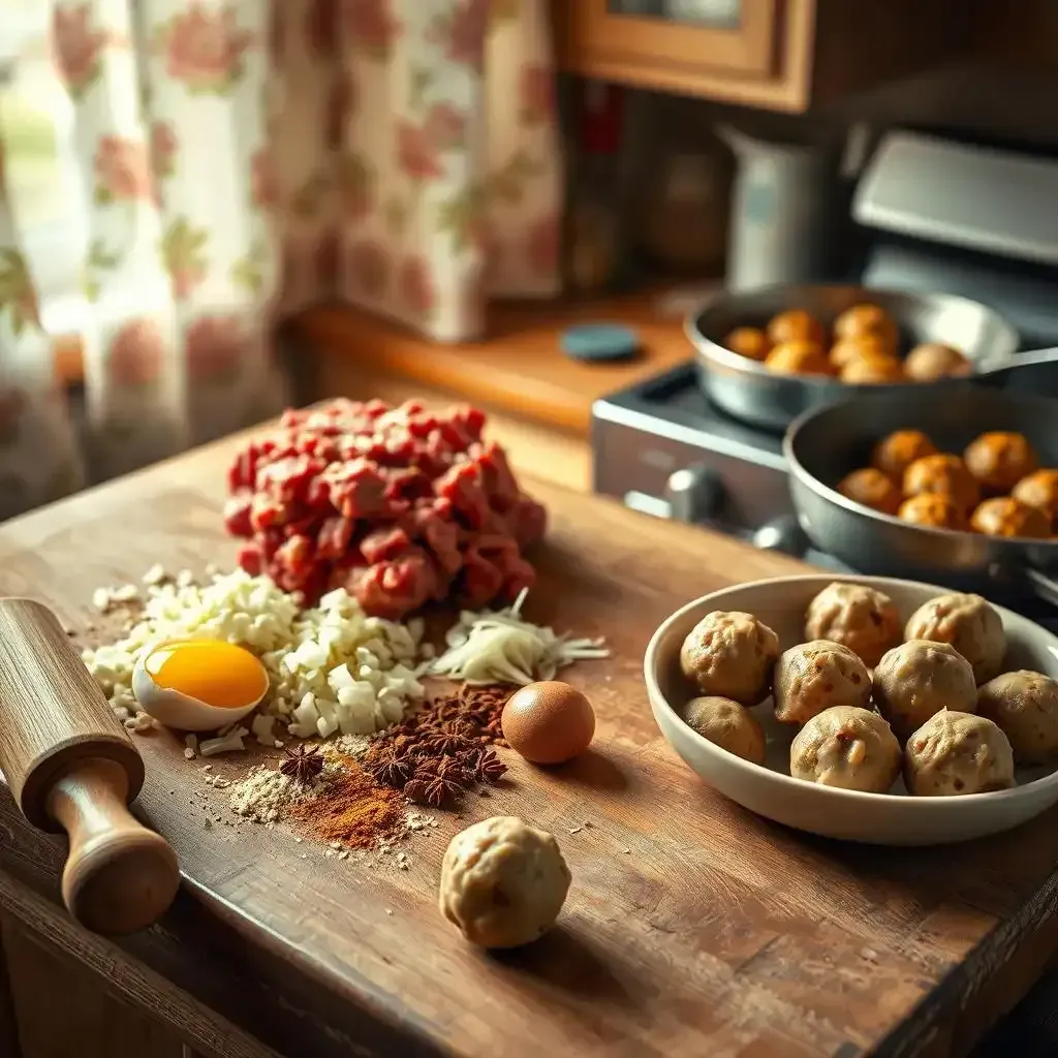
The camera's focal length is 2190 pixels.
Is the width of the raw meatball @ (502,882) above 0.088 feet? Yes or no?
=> Yes.
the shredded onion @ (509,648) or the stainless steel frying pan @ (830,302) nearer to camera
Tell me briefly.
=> Looks like the shredded onion.
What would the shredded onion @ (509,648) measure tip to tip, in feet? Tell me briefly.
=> About 0.3 feet.
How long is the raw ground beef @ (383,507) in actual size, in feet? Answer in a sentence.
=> I make the raw ground beef @ (383,507) about 0.7 feet.
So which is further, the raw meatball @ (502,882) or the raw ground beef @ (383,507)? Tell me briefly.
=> the raw ground beef
